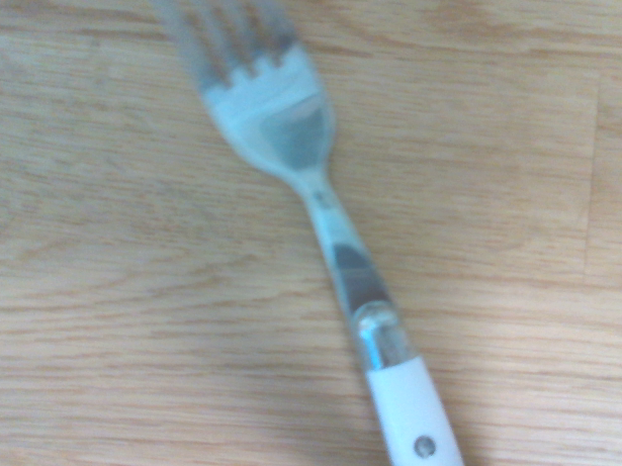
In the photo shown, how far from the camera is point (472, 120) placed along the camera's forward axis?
0.149 meters

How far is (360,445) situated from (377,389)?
1.8cm

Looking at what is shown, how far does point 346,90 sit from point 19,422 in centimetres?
11.3

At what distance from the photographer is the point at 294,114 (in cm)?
14.7

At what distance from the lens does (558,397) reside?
0.150 metres

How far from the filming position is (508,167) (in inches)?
5.87

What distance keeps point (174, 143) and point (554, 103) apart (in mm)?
92

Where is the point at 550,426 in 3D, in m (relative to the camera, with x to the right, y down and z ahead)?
(0.058, 0.047, 0.150)

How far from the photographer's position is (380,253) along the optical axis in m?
0.150

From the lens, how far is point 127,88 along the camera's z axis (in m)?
0.149

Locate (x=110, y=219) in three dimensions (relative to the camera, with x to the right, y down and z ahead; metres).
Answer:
(-0.049, -0.003, 0.150)

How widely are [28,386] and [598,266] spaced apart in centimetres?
14.1

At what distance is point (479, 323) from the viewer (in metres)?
0.150

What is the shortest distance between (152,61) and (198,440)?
0.305ft

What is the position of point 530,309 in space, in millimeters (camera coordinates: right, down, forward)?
(53, 19, 150)

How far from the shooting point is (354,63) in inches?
5.85

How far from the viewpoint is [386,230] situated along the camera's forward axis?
0.490ft

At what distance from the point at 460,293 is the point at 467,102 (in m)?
0.046
